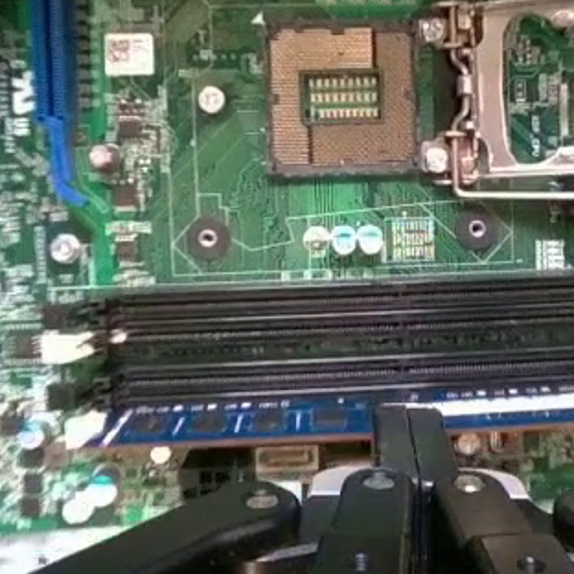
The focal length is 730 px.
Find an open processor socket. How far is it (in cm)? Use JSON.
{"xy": [341, 96], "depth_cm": 20.0}
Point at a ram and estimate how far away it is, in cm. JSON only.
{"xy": [243, 418], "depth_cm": 18.9}
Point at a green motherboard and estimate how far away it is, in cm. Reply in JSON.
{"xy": [192, 179], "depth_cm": 19.9}
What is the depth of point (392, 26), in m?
0.199
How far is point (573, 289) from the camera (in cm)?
20.1
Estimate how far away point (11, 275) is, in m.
0.198
